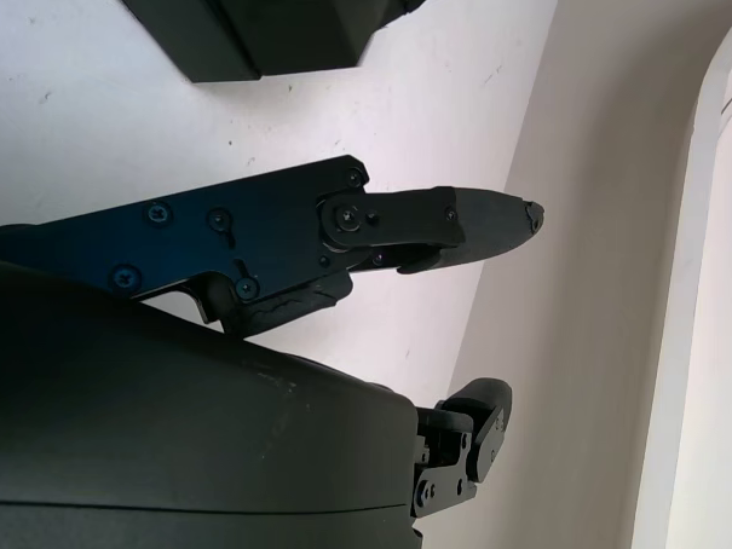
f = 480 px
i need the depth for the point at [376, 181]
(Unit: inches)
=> Maybe 14.2 in.
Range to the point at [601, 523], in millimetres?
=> Roughly 633 mm from the viewpoint.
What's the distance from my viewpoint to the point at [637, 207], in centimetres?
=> Roughly 75.1 cm from the viewpoint.
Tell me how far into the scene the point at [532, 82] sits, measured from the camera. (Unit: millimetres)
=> Looks like 749 mm.
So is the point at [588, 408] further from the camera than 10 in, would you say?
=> yes
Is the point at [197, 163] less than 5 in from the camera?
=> no
